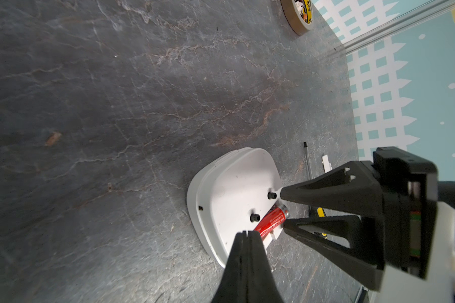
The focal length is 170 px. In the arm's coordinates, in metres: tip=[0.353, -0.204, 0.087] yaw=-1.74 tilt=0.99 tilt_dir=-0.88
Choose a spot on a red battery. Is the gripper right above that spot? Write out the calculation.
Red battery: at (273, 219)
Spot straight below the gripper: (185, 223)
Offset right in the picture: about 0.085 m
Offset up in the picture: about -0.003 m
Picture right, in the arm's axes = (cos(yaw), sin(yaw)) = (cos(-1.74), sin(-1.74)) = (-0.168, -0.986)
Picture up, in the arm's axes = (-sin(yaw), cos(yaw)) = (0.986, -0.168)
Move = offset right * picture right + offset up * picture up = 0.085 * (-0.168, -0.986) + (-0.003) * (0.986, -0.168) = (-0.017, -0.083) m
New position = tip + move = (0.353, -0.204) + (-0.017, -0.083) = (0.336, -0.287) m
Length of the move = sqrt((-0.017)^2 + (-0.083)^2) = 0.085 m
Lined up (within 0.02 m)? 0.085 >= 0.02, so no
